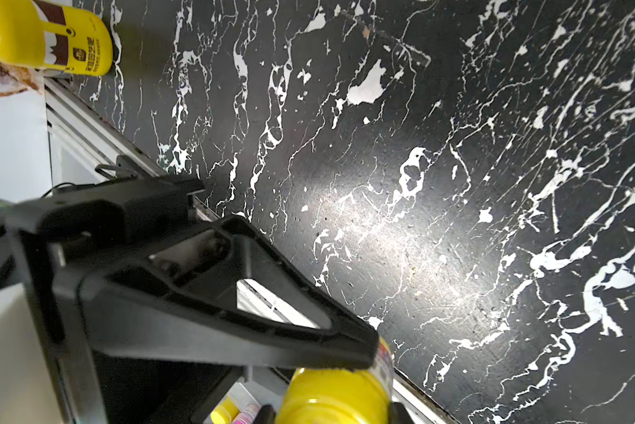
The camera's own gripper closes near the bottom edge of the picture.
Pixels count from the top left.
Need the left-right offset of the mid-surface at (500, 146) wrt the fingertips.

right 12.6 cm

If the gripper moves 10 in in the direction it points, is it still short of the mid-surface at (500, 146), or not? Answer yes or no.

no

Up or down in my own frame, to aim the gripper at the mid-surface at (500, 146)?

up

